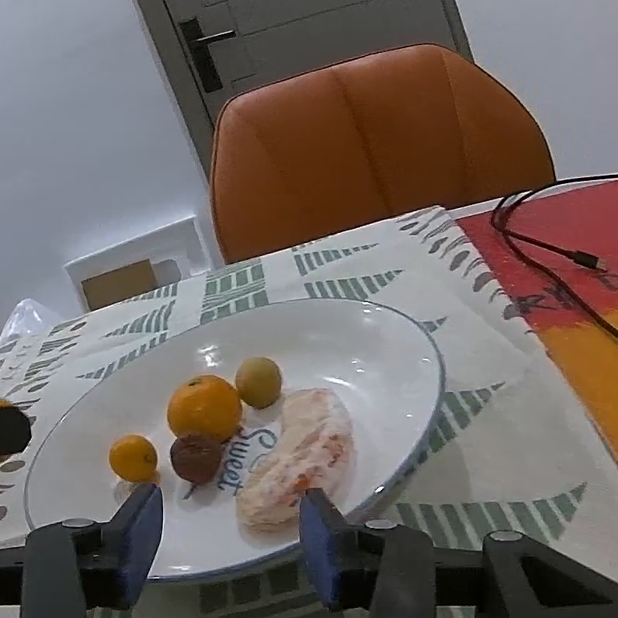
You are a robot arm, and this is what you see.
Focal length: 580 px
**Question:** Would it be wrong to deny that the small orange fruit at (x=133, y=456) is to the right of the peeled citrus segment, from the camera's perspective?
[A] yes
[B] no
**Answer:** B

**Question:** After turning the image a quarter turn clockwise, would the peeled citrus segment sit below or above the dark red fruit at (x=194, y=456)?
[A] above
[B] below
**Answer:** B

